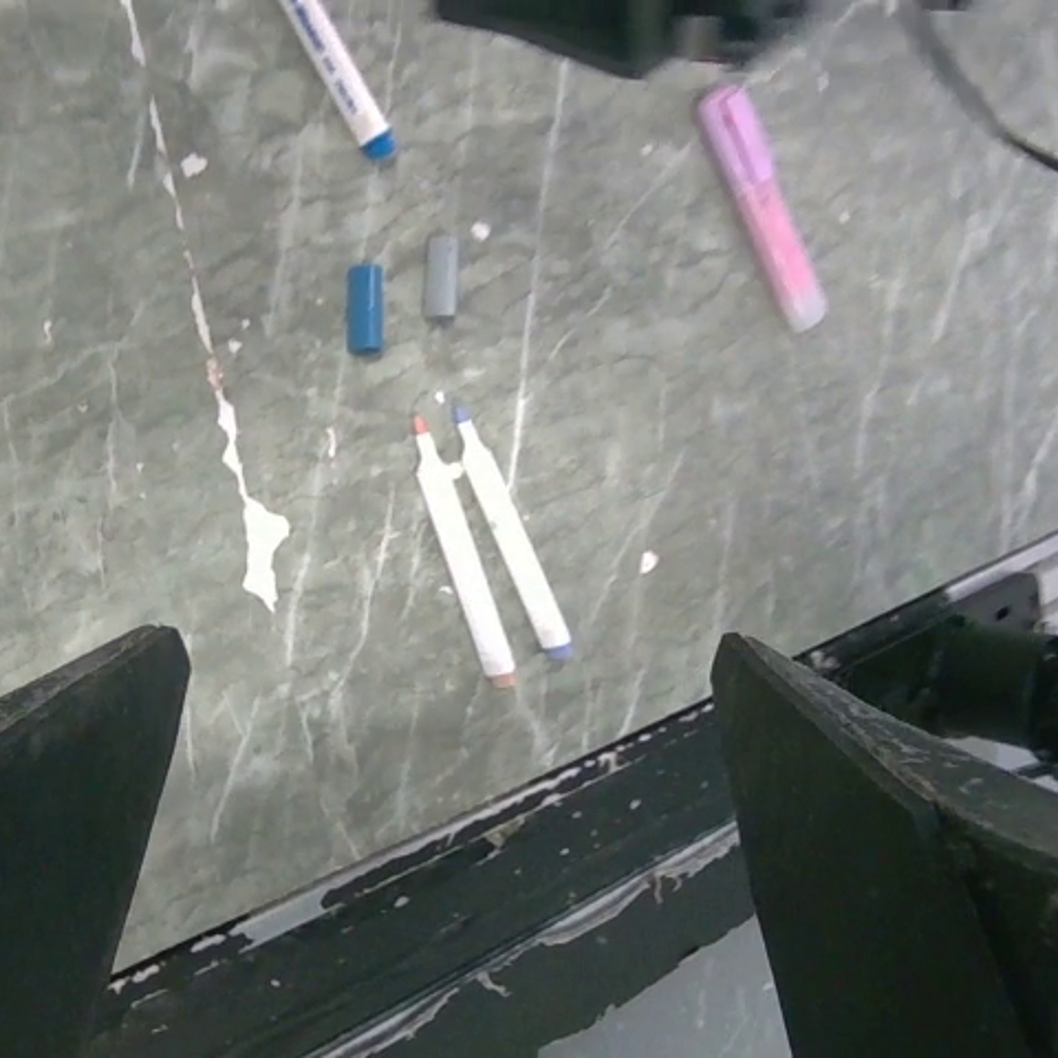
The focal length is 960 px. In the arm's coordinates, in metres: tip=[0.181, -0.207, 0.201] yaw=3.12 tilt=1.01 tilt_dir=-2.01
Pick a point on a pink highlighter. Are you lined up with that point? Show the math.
Pink highlighter: pixel (726, 111)
Spot straight below the gripper: (151, 583)
Gap right in the picture ~ 0.240 m
Gap up in the picture ~ 0.205 m
Picture right, in the arm's axes = (cos(yaw), sin(yaw)) = (cos(3.12), sin(3.12)) = (-1.000, 0.022)
Picture up, in the arm's axes = (-sin(yaw), cos(yaw)) = (-0.022, -1.000)
Move = gap right * picture right + gap up * picture up = 0.240 * (-1.000, 0.022) + 0.205 * (-0.022, -1.000) = (-0.245, -0.200) m
Target = tip + move = (0.181, -0.207) + (-0.245, -0.200) = (-0.064, -0.407) m
Length of the move = sqrt((-0.245)**2 + (-0.200)**2) = 0.316 m
Lined up (within 0.02 m)? 0.316 >= 0.02, so no
